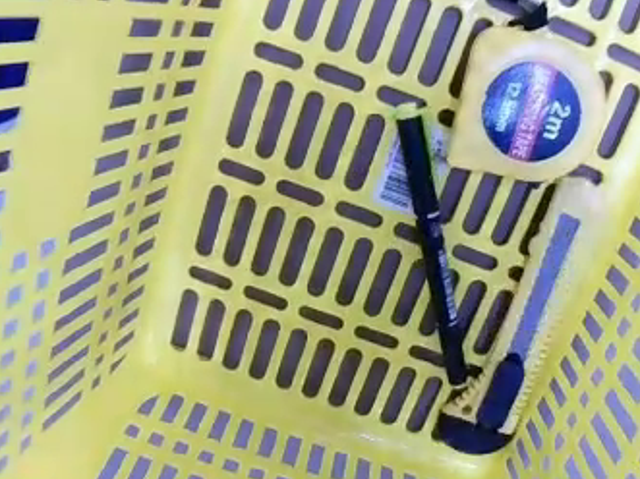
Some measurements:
Question: What is the depth value of the spot at column 383, row 358, in cm? Just the number.
Answer: 33.2

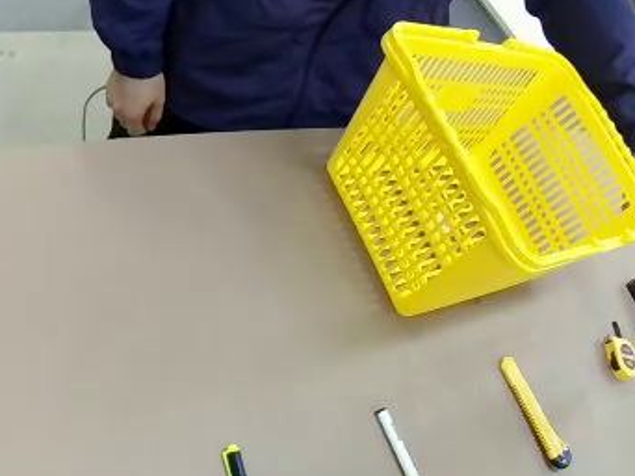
Question: What is the depth value of the spot at column 123, row 441, in cm? Just the number.
Answer: 47.0

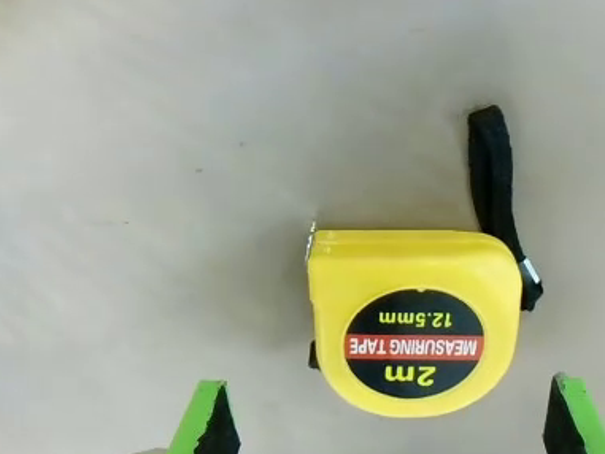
Question: What is the depth value of the tape measure at pixel column 415, row 319, in cm? Just the number.
Answer: 14.6

